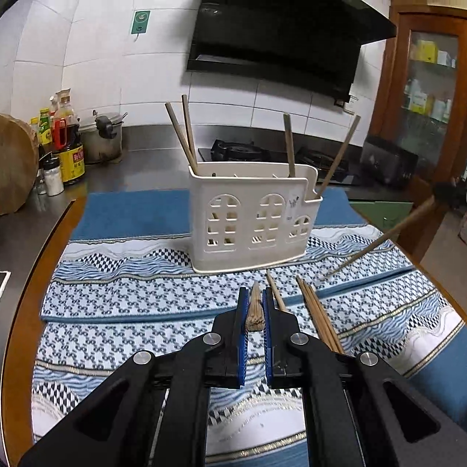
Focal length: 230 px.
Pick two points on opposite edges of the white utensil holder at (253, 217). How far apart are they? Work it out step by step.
Actual size ≈ 15.6 cm
Edges: (255, 162), (257, 267)
Size in pixels = sqrt((257 - 255)^2 + (267 - 162)^2) = 105 px
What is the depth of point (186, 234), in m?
0.387
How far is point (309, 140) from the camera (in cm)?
119.4
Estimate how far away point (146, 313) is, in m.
0.238
